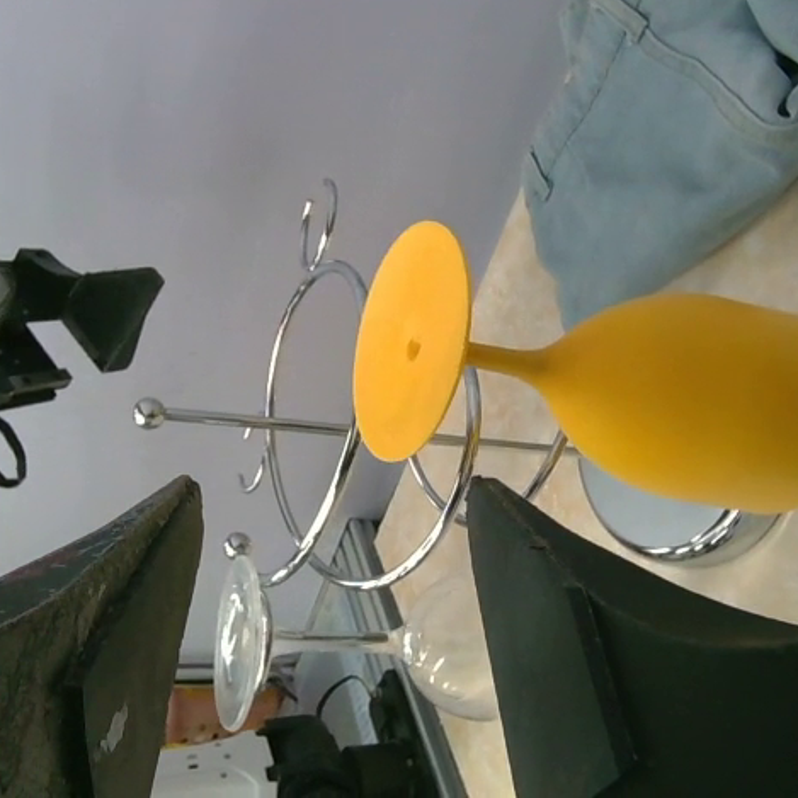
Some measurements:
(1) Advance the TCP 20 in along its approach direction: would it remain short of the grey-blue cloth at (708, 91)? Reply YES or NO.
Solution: NO
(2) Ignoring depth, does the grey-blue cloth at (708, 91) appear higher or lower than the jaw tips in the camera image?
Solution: higher
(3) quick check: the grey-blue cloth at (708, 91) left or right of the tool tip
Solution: right
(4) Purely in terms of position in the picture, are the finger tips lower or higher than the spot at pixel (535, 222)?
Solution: lower
